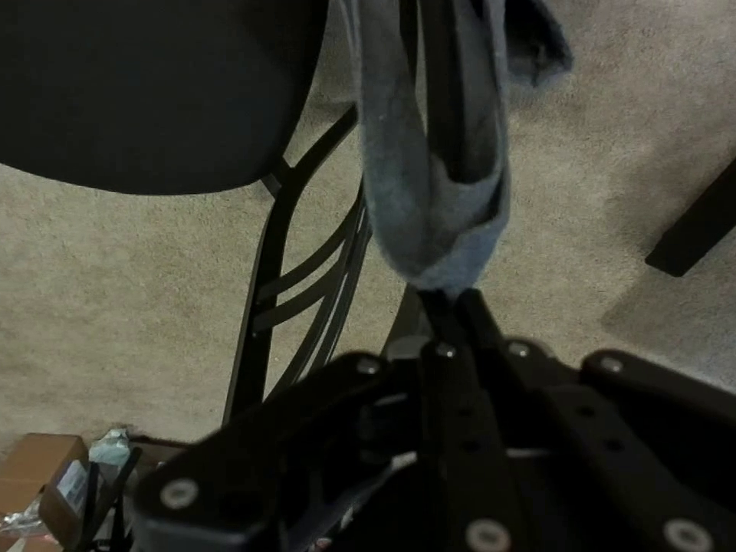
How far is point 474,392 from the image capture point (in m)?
0.10

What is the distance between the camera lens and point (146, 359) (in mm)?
1531

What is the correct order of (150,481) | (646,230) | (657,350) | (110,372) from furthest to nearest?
(110,372)
(657,350)
(646,230)
(150,481)

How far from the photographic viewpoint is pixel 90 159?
63.4 cm

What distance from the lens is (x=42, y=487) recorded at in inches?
63.69

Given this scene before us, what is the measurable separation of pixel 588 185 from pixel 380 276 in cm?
46.2

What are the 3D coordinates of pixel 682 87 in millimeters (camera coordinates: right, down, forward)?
(520, -311, 945)

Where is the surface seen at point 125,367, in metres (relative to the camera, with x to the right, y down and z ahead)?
(-0.684, 0.258, 1.565)

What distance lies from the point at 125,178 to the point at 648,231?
3.086ft

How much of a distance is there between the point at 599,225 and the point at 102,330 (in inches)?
49.24

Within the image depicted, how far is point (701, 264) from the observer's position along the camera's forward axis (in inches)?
44.31

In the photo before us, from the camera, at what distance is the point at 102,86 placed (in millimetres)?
579

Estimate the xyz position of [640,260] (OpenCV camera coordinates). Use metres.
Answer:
(0.544, -0.031, 1.140)

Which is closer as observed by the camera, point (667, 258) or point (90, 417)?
point (667, 258)

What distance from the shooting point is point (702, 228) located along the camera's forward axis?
1.01 m

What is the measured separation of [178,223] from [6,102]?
651 millimetres

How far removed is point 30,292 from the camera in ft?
4.74

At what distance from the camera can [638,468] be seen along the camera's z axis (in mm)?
82

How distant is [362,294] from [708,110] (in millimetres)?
744

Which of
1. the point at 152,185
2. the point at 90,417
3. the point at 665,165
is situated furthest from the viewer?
the point at 90,417

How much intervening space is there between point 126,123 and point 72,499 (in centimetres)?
155.8

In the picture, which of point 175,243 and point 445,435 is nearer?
point 445,435

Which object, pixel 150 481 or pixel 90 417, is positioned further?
pixel 90 417
